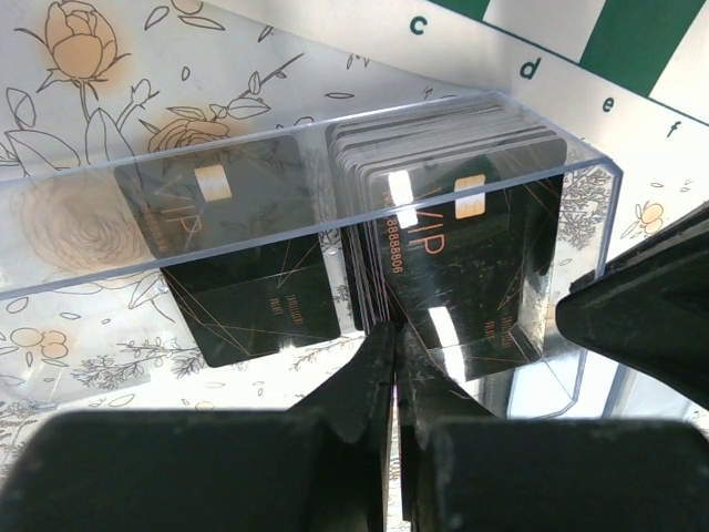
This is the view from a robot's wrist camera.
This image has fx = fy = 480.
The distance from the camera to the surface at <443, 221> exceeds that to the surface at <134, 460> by 92 millimeters.
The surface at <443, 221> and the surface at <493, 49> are 60 millimeters apart.
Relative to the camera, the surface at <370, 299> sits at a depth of 150 millimeters.
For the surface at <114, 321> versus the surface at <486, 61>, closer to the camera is the surface at <486, 61>.
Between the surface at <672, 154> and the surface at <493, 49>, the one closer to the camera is the surface at <493, 49>.
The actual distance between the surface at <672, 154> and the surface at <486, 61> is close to 92 millimeters.
